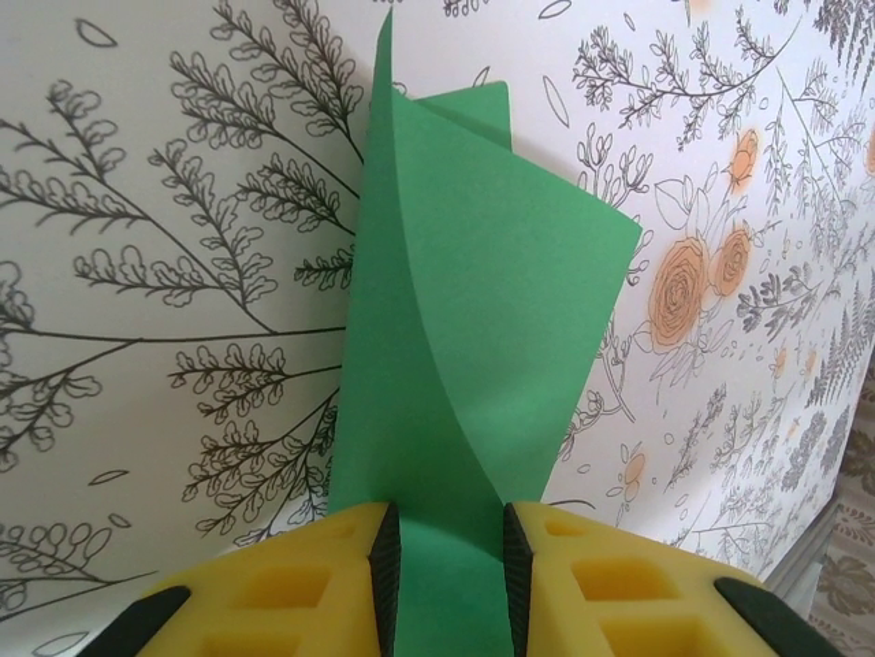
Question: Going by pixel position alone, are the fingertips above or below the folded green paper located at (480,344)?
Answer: below

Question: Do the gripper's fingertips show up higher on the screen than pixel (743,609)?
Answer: yes

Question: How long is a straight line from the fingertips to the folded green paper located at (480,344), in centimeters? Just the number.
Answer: 4.2

